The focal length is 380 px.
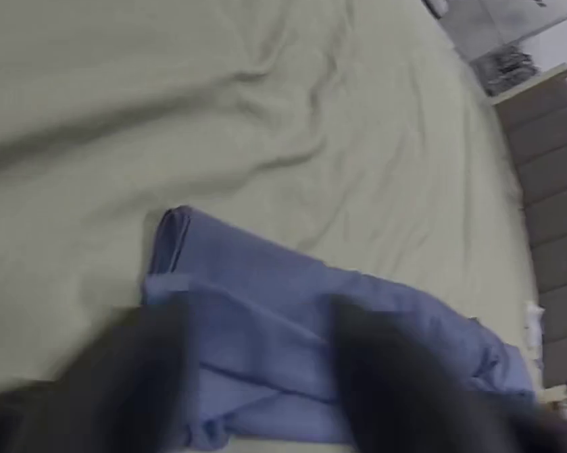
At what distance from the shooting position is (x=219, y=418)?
197 mm

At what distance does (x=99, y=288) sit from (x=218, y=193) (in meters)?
0.093

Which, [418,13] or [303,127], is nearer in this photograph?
[303,127]

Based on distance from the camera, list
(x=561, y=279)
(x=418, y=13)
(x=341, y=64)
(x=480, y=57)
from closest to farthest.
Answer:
(x=341, y=64) < (x=418, y=13) < (x=561, y=279) < (x=480, y=57)

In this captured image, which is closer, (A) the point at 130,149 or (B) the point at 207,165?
(A) the point at 130,149

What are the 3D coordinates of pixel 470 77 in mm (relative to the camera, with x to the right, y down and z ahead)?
(668, -487, 1174)

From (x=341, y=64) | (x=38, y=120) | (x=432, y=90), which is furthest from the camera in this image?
(x=432, y=90)

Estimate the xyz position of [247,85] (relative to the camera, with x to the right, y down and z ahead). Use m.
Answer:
(-0.026, -0.103, 0.267)

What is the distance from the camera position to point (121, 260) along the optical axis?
0.577 feet

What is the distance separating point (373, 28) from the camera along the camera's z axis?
537mm

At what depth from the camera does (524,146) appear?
1.272m

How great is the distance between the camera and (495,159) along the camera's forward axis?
104.3 cm

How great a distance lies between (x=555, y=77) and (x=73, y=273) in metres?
1.707

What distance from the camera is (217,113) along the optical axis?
23.9cm

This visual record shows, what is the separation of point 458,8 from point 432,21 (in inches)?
104.63

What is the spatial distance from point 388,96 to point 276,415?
16.58 inches

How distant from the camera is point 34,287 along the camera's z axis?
0.142 m

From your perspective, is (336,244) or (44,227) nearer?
(44,227)

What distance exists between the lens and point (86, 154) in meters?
0.168

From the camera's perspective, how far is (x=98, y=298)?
164 millimetres

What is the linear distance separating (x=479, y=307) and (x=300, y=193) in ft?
1.543

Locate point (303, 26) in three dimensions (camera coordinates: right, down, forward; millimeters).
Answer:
(23, -205, 359)

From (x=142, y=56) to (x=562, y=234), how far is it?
136.1 cm
